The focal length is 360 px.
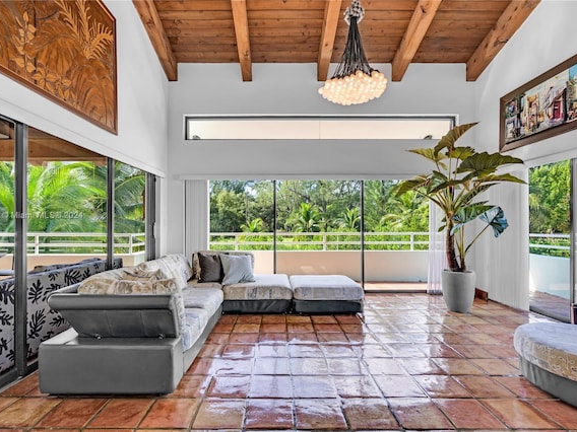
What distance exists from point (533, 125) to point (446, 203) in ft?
4.99

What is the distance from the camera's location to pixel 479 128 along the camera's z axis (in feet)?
20.9

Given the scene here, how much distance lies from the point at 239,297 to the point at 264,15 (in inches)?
162

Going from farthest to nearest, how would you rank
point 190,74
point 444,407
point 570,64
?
point 190,74
point 570,64
point 444,407

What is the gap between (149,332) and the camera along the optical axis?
2.69 m

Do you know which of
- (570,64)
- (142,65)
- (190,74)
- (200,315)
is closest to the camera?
(200,315)

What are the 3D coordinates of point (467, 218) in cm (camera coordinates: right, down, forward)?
(246, 4, 498)

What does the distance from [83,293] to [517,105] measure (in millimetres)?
5980

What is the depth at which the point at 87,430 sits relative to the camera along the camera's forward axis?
218 centimetres

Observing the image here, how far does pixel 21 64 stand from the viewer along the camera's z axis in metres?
2.70

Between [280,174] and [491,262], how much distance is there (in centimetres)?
377

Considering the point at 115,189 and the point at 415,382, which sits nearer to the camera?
the point at 415,382

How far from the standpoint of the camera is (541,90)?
482 cm

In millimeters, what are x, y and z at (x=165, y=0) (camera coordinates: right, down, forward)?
(-1745, -3046, 4982)

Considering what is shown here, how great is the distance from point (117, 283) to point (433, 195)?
4671 mm

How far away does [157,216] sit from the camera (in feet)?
19.3

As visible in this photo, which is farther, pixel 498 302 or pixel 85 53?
pixel 498 302

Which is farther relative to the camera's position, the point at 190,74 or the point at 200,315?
the point at 190,74

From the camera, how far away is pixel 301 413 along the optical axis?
94.9 inches

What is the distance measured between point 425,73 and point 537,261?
359 cm

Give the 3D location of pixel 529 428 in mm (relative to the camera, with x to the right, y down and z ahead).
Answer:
(1516, 1340, 2289)

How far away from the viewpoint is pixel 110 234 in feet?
13.9

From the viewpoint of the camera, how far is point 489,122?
6.06 meters
